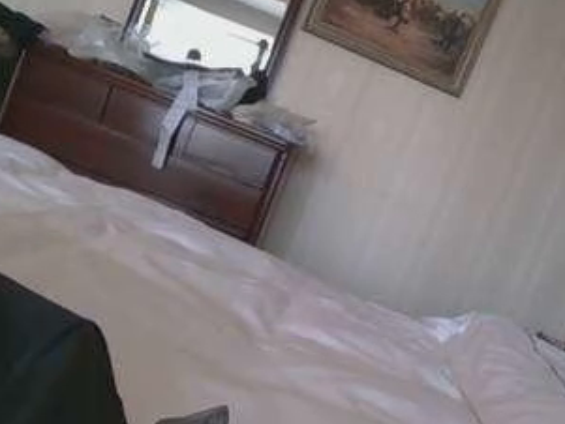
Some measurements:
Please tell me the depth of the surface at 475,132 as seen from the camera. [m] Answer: Looks like 3.49 m.
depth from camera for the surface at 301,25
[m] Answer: Close to 3.52 m.
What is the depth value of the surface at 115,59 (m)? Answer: 3.16 m.
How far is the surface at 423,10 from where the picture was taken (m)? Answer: Looks like 3.48 m.
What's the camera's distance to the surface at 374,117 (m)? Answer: It's roughly 3.53 m from the lens.
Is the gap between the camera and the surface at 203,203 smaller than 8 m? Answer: Yes
